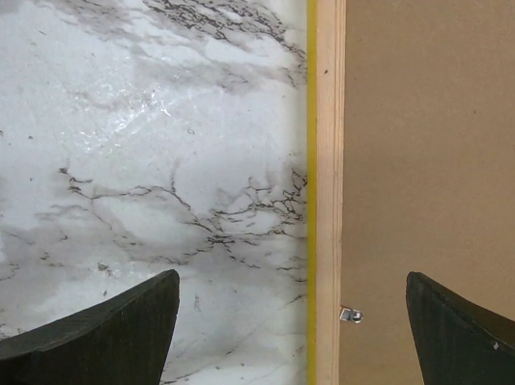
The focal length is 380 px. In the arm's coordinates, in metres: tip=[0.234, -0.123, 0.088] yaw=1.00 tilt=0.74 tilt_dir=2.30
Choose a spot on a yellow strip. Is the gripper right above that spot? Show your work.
Yellow strip: at (311, 15)
Spot straight below the gripper: (267, 244)
Gap right in the picture ≈ 0.023 m
Gap up in the picture ≈ 0.121 m
Picture right, in the arm's axes = (cos(yaw), sin(yaw)) = (cos(1.00), sin(1.00)) = (0.540, 0.841)
Picture up, in the arm's axes = (-sin(yaw), cos(yaw)) = (-0.841, 0.540)
Move = gap right * picture right + gap up * picture up = 0.023 * (0.540, 0.841) + 0.121 * (-0.841, 0.540) = (-0.089, 0.085) m
New position = tip + move = (0.234, -0.123) + (-0.089, 0.085) = (0.145, -0.038) m
Length of the move = sqrt((-0.089)^2 + 0.085^2) = 0.123 m
Lined up (within 0.02 m)? 0.123 >= 0.02, so no
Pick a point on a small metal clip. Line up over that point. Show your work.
Small metal clip: at (350, 315)
Spot straight below the gripper: (267, 244)
Gap right in the picture ≈ 0.048 m
Gap up in the picture ≈ -0.045 m
Picture right, in the arm's axes = (cos(yaw), sin(yaw)) = (cos(1.00), sin(1.00)) = (0.540, 0.841)
Picture up, in the arm's axes = (-sin(yaw), cos(yaw)) = (-0.841, 0.540)
Move = gap right * picture right + gap up * picture up = 0.048 * (0.540, 0.841) + (-0.045) * (-0.841, 0.540) = (0.064, 0.016) m
New position = tip + move = (0.234, -0.123) + (0.064, 0.016) = (0.298, -0.107) m
Length of the move = sqrt(0.064^2 + 0.016^2) = 0.066 m
Lined up before the move (within 0.02 m)? 0.066 >= 0.02, so no
